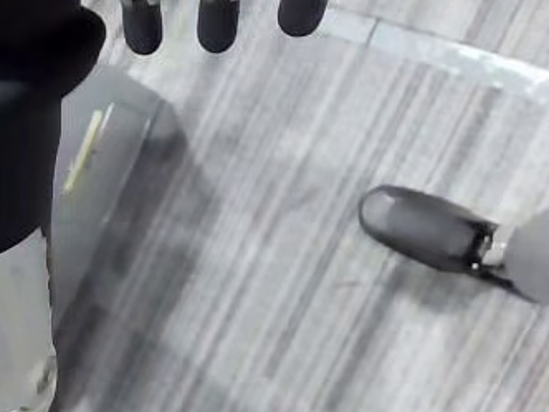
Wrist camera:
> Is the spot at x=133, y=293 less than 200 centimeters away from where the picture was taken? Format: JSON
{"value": true}
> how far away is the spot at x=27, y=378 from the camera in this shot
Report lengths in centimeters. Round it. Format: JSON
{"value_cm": 6}
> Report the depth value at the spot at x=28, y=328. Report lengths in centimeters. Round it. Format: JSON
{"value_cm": 6}
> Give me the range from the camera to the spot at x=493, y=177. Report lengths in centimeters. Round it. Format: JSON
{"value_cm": 57}
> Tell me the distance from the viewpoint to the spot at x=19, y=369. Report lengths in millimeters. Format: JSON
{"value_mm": 59}
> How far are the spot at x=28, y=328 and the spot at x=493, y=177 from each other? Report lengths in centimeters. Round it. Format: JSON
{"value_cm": 58}
